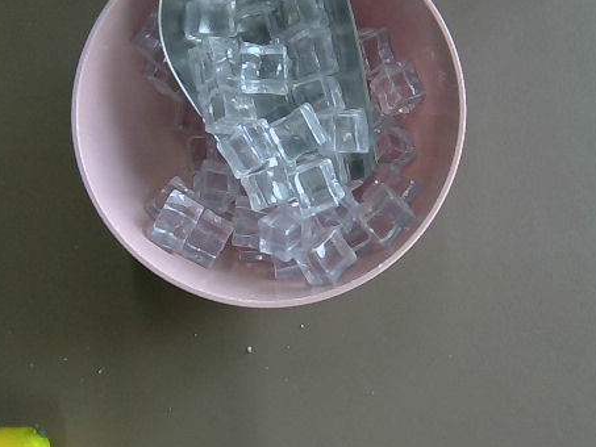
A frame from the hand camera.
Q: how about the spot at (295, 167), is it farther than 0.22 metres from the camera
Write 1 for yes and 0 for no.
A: 1
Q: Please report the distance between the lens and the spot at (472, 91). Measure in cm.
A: 39.8 centimetres
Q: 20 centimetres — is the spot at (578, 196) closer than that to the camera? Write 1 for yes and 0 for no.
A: 0
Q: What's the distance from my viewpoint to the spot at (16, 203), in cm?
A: 40.6 centimetres
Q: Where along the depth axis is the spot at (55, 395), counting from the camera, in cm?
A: 39.6 centimetres
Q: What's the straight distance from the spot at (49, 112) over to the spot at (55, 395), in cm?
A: 18.7 centimetres
